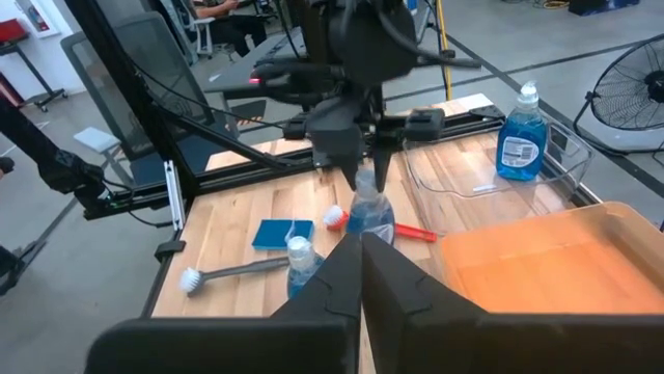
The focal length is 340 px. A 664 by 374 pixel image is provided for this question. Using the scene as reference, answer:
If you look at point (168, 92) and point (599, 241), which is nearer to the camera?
point (599, 241)

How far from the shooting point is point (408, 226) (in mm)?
575

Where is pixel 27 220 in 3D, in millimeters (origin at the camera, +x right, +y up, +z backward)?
(-2299, -237, -2548)

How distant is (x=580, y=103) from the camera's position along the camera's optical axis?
2.251m

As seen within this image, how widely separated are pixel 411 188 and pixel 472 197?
0.373 ft

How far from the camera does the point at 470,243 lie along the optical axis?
0.479 m

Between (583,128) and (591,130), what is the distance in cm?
4.5

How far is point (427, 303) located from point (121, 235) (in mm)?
2501

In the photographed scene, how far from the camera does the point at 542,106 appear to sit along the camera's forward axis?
231.9 centimetres

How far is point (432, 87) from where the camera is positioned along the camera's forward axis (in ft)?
9.450

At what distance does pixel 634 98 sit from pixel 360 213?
2073 mm

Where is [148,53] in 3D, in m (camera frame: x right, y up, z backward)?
(-0.822, 0.622, -1.528)

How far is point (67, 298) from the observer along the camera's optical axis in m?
1.812

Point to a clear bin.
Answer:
[488, 170]

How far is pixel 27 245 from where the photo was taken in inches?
87.71

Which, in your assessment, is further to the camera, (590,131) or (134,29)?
(590,131)

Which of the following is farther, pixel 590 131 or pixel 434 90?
pixel 434 90

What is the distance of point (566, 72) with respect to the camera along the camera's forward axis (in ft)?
8.586
